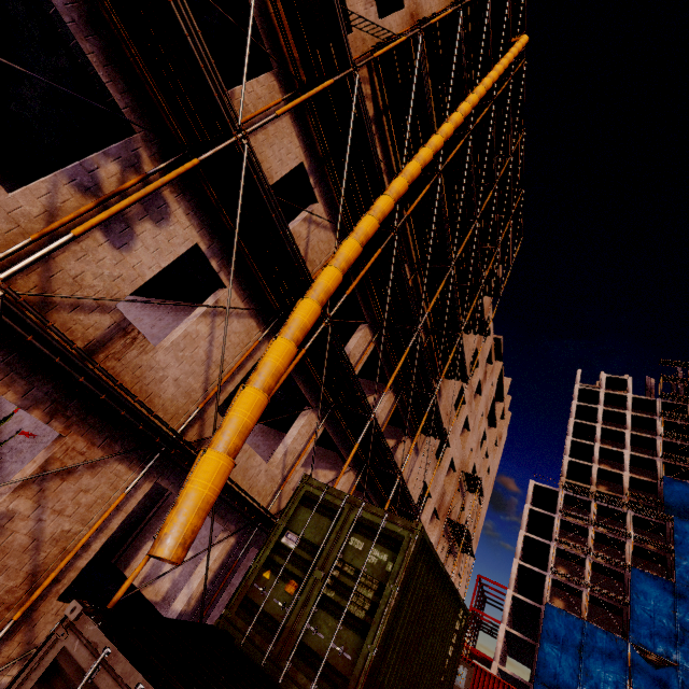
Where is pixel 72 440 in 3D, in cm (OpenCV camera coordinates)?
(-450, 160, 571)

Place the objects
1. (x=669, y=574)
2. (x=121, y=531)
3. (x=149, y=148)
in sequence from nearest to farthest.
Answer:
(x=149, y=148) < (x=121, y=531) < (x=669, y=574)

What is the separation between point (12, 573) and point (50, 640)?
3.48m

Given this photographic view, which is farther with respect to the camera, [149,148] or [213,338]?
[213,338]

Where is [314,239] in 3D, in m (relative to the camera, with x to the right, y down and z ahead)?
(-0.86, -3.04, 9.99)

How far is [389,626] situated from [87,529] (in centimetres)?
535

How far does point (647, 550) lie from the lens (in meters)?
42.8

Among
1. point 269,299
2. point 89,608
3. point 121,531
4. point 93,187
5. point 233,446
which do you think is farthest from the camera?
point 121,531

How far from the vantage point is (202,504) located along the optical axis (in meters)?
3.93

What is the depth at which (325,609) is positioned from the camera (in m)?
5.00

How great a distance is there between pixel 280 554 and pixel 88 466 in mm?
3640

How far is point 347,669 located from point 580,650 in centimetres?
5272

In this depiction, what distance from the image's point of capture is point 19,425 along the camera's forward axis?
29.3 ft

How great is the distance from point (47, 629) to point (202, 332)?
5.64 meters

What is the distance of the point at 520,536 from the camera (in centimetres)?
4944

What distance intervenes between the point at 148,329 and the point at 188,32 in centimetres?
793

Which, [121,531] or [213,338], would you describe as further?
[121,531]

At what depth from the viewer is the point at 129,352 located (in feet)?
20.5

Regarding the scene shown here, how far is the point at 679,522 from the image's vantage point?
43.7 m

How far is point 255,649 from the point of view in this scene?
4.93m

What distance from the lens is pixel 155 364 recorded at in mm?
6672

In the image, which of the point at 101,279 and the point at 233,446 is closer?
the point at 233,446

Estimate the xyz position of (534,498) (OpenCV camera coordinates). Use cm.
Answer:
(3175, 2581, 5756)
